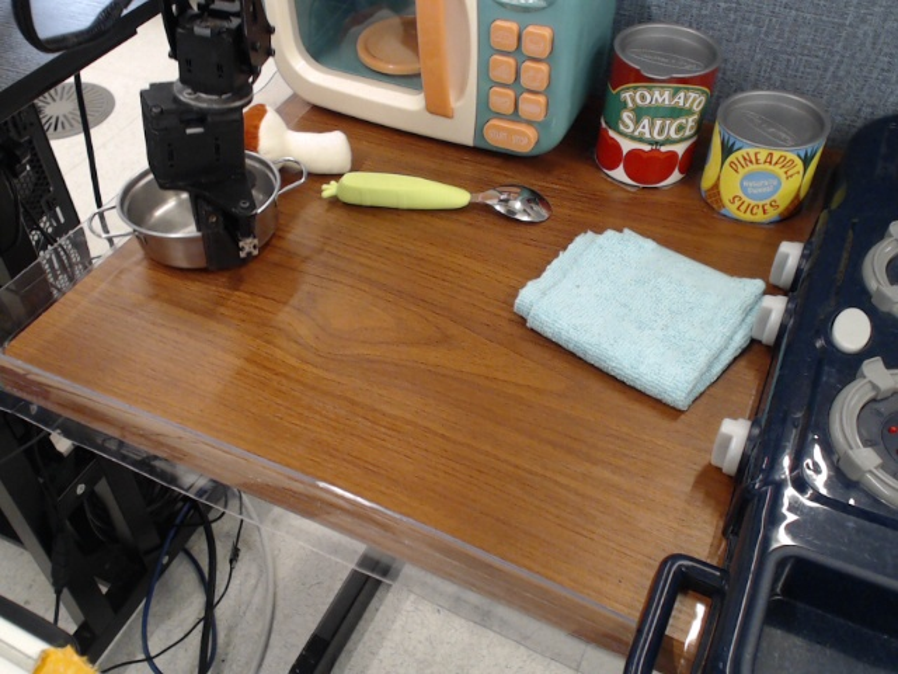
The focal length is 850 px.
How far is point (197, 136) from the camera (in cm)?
43.8
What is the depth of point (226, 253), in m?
0.495
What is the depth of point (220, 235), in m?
0.474
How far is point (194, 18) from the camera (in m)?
0.418
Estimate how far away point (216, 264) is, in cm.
49.1
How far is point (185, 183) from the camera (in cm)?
45.1
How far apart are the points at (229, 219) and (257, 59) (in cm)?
8.6
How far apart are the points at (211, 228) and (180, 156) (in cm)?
4.5
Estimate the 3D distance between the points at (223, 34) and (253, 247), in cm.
10.7
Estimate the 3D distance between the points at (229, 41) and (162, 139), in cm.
6.0
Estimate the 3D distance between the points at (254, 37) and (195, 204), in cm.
10.8
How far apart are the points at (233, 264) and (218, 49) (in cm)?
13.1
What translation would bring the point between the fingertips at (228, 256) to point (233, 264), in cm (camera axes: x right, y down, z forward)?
0.6, 0.6, -0.9
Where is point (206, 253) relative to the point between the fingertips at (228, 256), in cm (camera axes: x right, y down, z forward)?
-1.2, -0.2, -0.1
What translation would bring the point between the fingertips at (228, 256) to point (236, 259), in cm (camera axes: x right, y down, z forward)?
0.8, 0.3, -1.1
